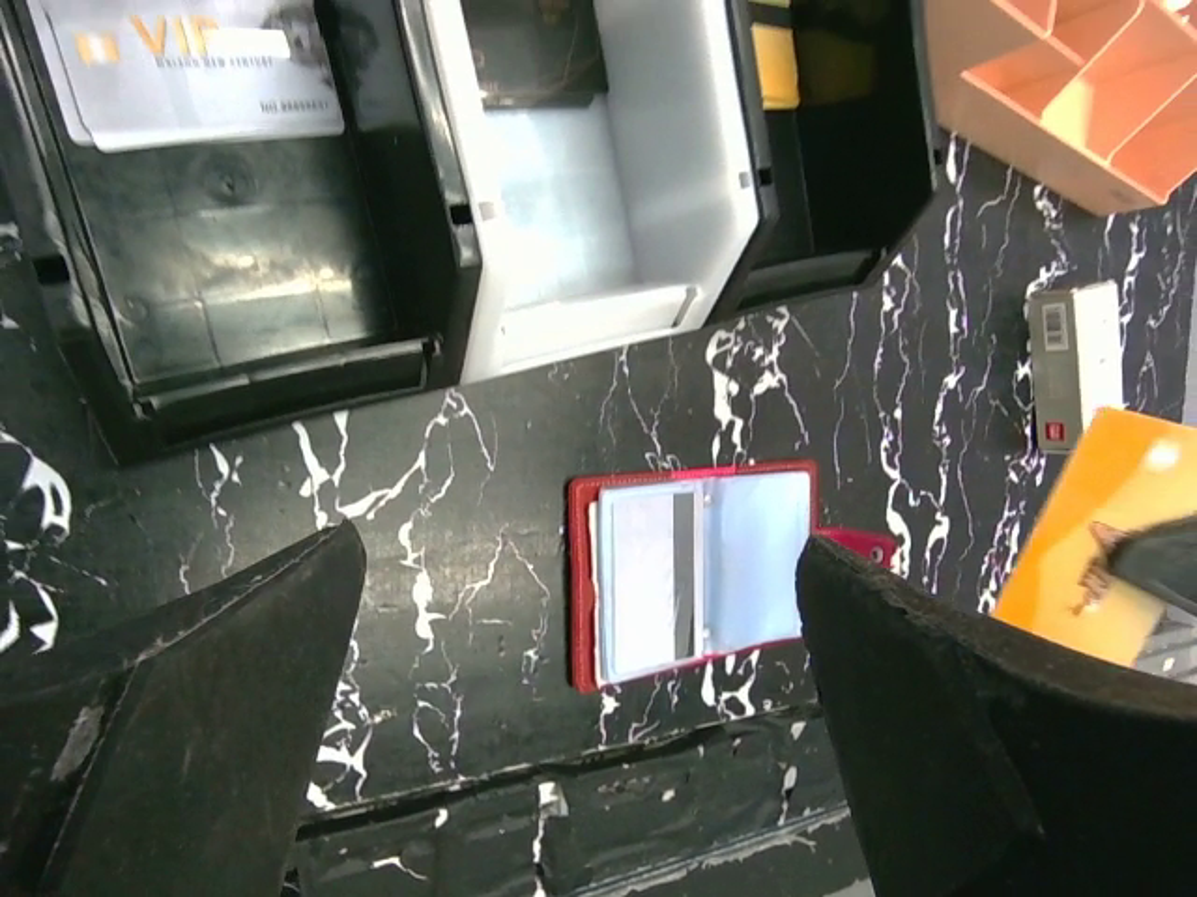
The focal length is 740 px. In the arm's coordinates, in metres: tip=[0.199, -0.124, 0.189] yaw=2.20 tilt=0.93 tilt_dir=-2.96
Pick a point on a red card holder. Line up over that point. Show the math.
Red card holder: at (584, 490)
Spot straight below the gripper: (367, 475)
Offset right in the picture ≈ 0.099 m
Offset up in the picture ≈ -0.012 m
Picture right, in the arm's axes = (cos(yaw), sin(yaw)) = (cos(2.20), sin(2.20)) = (-0.589, 0.808)
Picture up, in the arm's axes = (-sin(yaw), cos(yaw)) = (-0.808, -0.589)
Move = offset right × picture right + offset up × picture up = 0.099 × (-0.589, 0.808) + (-0.012) × (-0.808, -0.589) = (-0.049, 0.087) m
New position = tip + move = (0.199, -0.124) + (-0.049, 0.087) = (0.150, -0.037) m
Distance to move = √((-0.049)² + 0.087²) = 0.100 m
Lined up before the move (within 0.02 m)? 0.100 ≥ 0.02, so no
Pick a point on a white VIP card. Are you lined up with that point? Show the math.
White VIP card: at (189, 70)
Spot straight below the gripper: (367, 475)
Offset right in the picture ≈ -0.063 m
Offset up in the picture ≈ 0.147 m
Picture right, in the arm's axes = (cos(yaw), sin(yaw)) = (cos(2.20), sin(2.20)) = (-0.589, 0.808)
Picture up, in the arm's axes = (-sin(yaw), cos(yaw)) = (-0.808, -0.589)
Move = offset right × picture right + offset up × picture up = -0.063 × (-0.589, 0.808) + 0.147 × (-0.808, -0.589) = (-0.082, -0.137) m
New position = tip + move = (0.199, -0.124) + (-0.082, -0.137) = (0.117, -0.261) m
Distance to move = √((-0.082)² + (-0.137)²) = 0.160 m
Lined up (within 0.02 m)? 0.160 ≥ 0.02, so no
